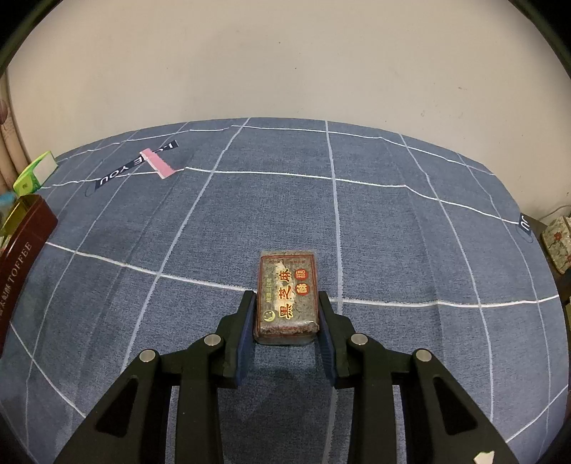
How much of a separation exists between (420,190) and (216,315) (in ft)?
0.751

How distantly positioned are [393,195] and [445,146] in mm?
242

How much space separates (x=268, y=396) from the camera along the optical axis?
92mm

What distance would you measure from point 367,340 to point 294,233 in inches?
3.95

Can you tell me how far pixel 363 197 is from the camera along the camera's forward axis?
0.190 meters

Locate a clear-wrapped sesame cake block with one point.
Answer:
(287, 296)

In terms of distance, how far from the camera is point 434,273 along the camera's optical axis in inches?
5.43

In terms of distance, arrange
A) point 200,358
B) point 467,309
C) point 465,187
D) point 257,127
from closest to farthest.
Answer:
1. point 200,358
2. point 467,309
3. point 465,187
4. point 257,127

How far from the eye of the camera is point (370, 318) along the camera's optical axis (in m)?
0.120

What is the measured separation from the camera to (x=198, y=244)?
0.155m

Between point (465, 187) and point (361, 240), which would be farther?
point (465, 187)

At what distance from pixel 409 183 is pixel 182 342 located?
0.255 metres

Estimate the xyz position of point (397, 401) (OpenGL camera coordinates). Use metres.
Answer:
(0.062, -0.088, -0.086)

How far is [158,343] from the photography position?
0.107m

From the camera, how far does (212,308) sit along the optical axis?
0.408ft

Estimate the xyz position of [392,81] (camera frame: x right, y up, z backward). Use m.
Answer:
(0.166, 0.246, -0.240)

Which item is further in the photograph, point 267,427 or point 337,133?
point 337,133

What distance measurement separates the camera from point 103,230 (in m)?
0.166
